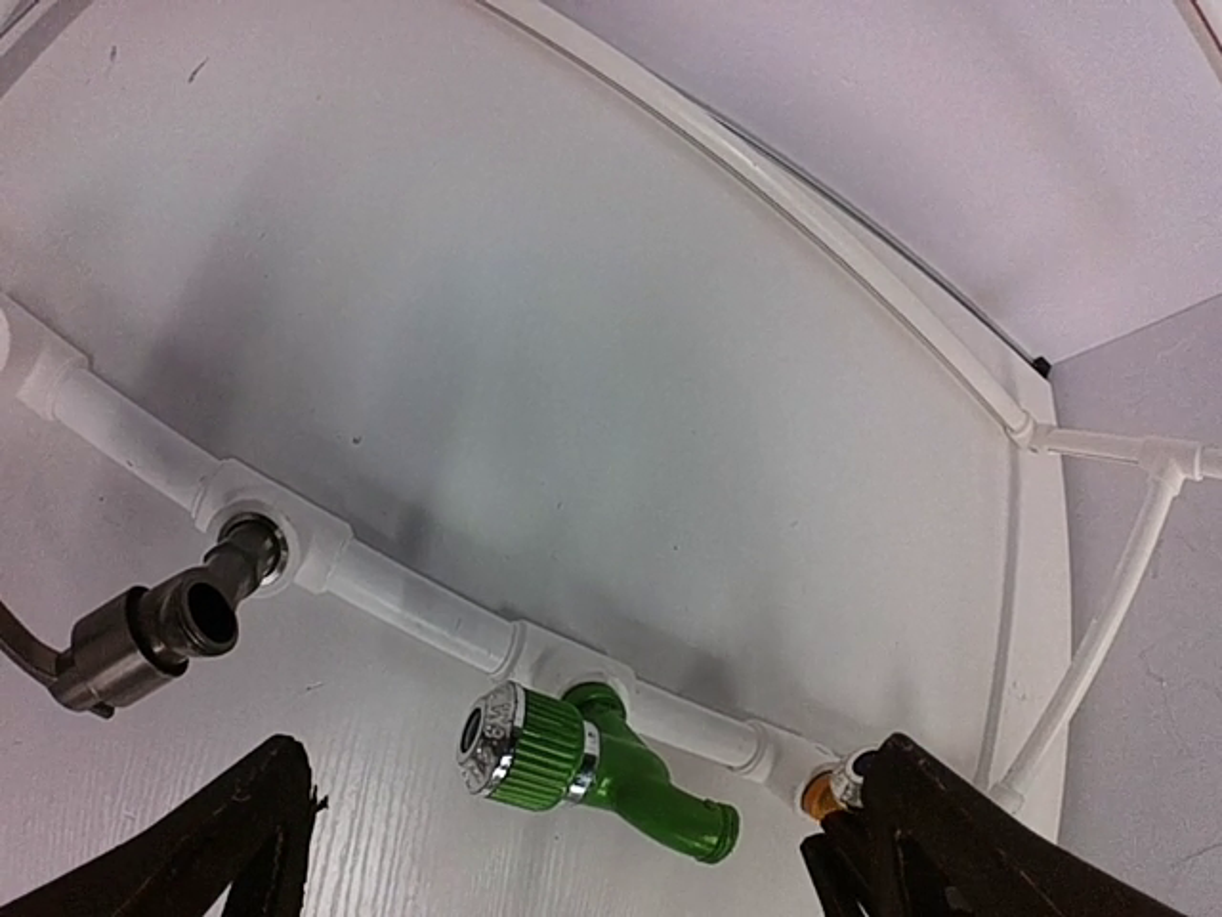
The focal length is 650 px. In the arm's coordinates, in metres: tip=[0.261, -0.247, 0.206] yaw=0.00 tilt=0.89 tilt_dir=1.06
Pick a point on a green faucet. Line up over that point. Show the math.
Green faucet: at (537, 753)
Going straight down, the gripper lands at: (356, 683)
Offset right in the image: about 0.028 m
Offset up in the image: about -0.010 m
Image right, in the arm's axes = (cos(yaw), sin(yaw)) = (cos(0.00), sin(0.00)) = (1.000, 0.000)
Image up, in the arm's axes = (-sin(yaw), cos(yaw)) = (0.000, 1.000)
Move = offset right * image right + offset up * image up = 0.028 * (1.000, 0.000) + (-0.010) * (0.000, 1.000) = (0.028, -0.010) m
New position = tip + move = (0.261, -0.247) + (0.028, -0.010) = (0.289, -0.257) m
Distance to move = sqrt(0.028^2 + (-0.010)^2) = 0.030 m
Lined up before moving (within 0.02 m)? 0.030 >= 0.02, so no
